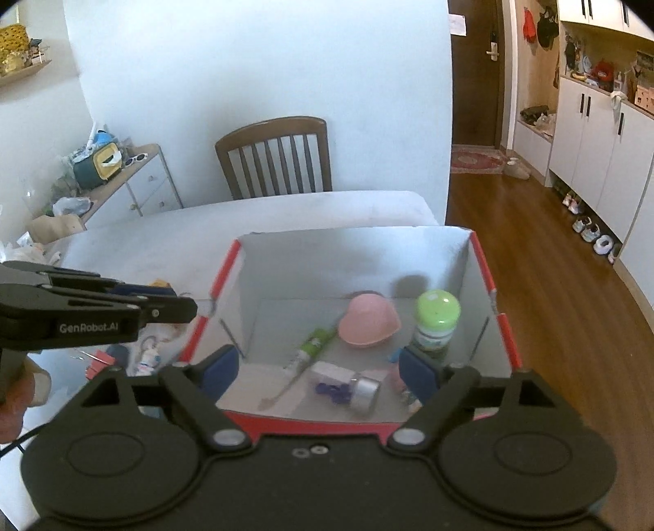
In this photo, does the pink heart-shaped dish lie less than 60 cm from the point the shot was taken from? Write "missing" for anything that's not in the picture.
Yes
For the red-edged cardboard box near (507, 327) and pixel (465, 39), whose distance to the camera is larger? Answer in a sentence. Write "missing" for anything that's not in the picture.
Measured from the camera, the farther of the red-edged cardboard box near (507, 327) and pixel (465, 39) is pixel (465, 39).
